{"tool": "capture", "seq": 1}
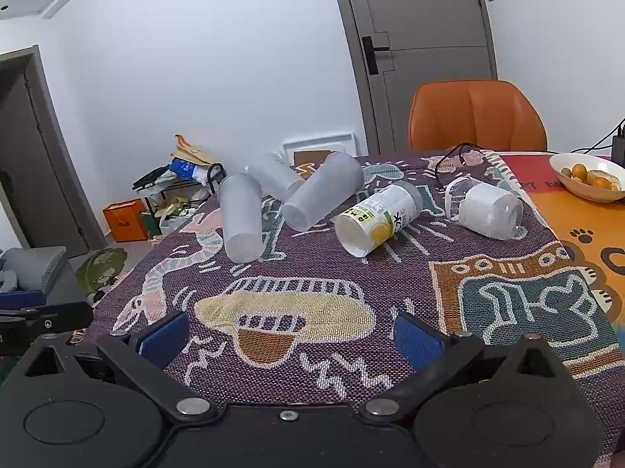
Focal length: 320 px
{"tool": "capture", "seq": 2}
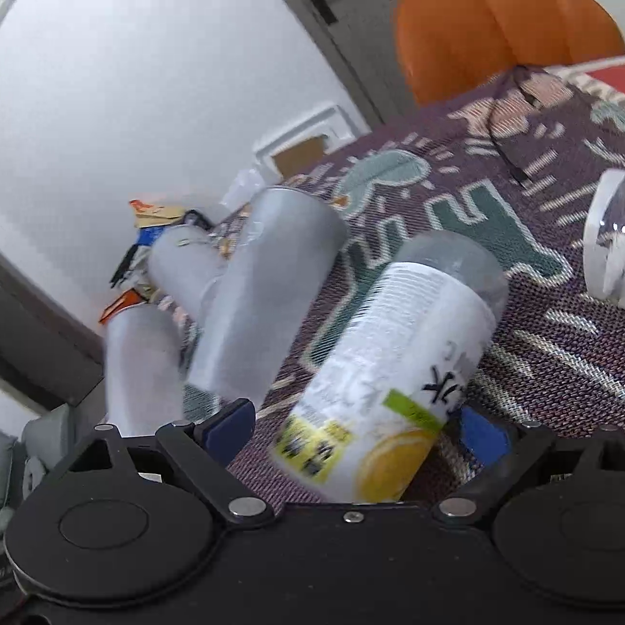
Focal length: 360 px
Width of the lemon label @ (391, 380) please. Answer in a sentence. A gripper closing on the lemon label @ (391, 380) needs an opening of about 0.053 m.
